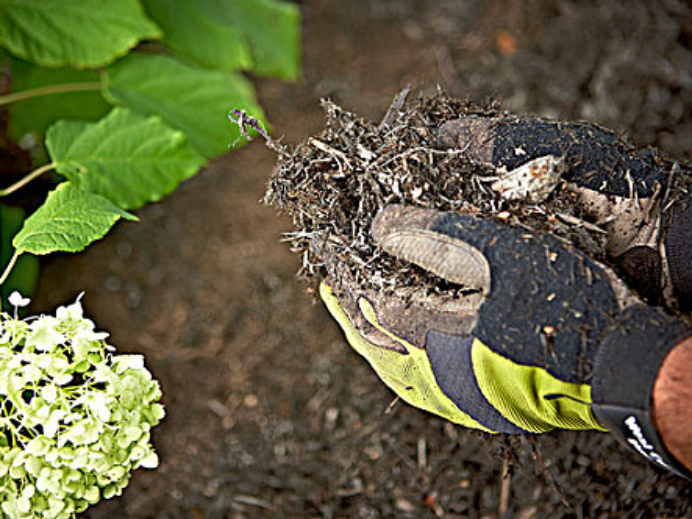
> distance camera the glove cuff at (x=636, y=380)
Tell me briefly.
Depth: 50.8 cm.
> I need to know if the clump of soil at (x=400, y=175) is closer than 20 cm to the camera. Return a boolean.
False
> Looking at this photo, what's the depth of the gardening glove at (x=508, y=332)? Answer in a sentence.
It's roughly 53.8 cm from the lens.
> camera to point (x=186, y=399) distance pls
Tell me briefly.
About 91.4 cm.
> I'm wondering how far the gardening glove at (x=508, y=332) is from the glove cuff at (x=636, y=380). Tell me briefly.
~7.0 cm
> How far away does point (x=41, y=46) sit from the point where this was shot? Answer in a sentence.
It's roughly 73.2 cm from the lens.
